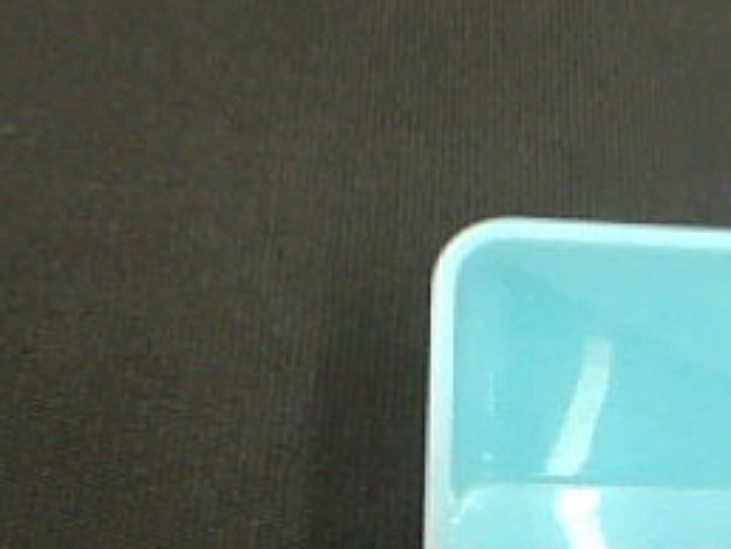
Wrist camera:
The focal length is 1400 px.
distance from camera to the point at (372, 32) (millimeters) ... 413
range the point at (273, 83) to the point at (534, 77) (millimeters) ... 75
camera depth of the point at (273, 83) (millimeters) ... 402
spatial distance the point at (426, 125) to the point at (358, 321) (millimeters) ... 66
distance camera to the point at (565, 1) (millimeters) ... 423
